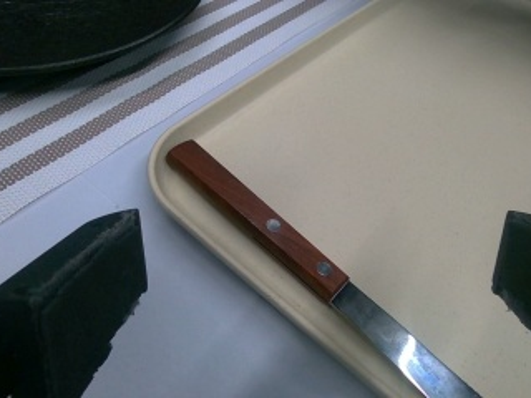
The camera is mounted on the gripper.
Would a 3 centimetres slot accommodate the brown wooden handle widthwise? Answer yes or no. yes
